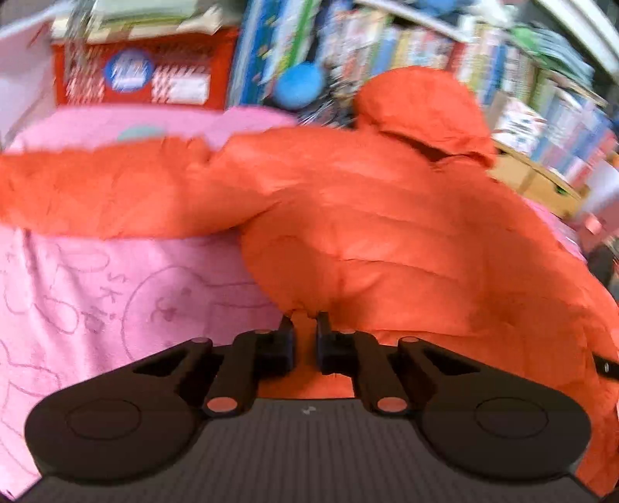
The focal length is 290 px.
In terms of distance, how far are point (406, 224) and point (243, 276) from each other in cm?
13.9

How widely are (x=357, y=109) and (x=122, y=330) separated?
39.8cm

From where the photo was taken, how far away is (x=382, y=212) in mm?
241

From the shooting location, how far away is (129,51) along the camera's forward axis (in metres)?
0.307

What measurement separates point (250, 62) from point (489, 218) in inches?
15.57

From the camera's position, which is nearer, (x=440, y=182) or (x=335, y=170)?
(x=335, y=170)

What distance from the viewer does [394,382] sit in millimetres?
68

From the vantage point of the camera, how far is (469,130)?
38.8 centimetres

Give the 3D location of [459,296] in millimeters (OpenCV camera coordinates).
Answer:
(113, 34, 195)

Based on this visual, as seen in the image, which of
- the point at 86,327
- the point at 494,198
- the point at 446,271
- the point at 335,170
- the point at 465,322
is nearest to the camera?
the point at 86,327

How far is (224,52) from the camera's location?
0.331m

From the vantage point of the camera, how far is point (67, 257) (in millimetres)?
164

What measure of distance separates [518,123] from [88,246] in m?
0.654

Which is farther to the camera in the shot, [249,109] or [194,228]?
[249,109]

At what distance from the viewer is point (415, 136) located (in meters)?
0.330

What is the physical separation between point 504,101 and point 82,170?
620mm

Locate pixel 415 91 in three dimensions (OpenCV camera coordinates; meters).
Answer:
(0.154, -0.231, 0.352)

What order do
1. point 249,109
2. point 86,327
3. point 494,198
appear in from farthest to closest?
point 249,109 > point 494,198 > point 86,327

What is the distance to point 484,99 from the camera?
0.438 m

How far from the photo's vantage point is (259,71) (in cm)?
37.7

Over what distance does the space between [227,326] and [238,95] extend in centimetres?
37.9

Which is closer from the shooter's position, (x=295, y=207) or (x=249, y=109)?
(x=295, y=207)

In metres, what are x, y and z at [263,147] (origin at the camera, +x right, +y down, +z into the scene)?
(-0.042, -0.097, 0.257)
